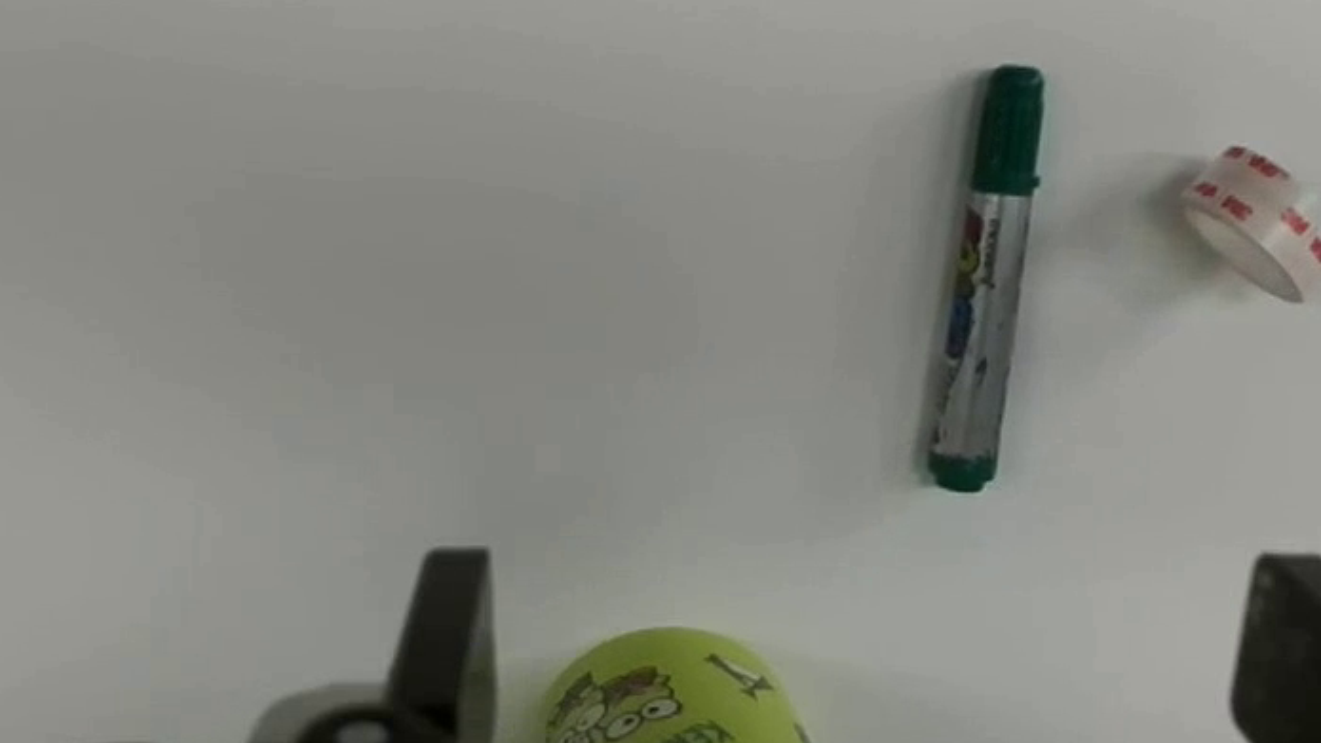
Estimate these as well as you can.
The small white-and-red tape roll is approximately 4 centimetres in width.
From where the picture was taken, the cup is about 36 centimetres away.
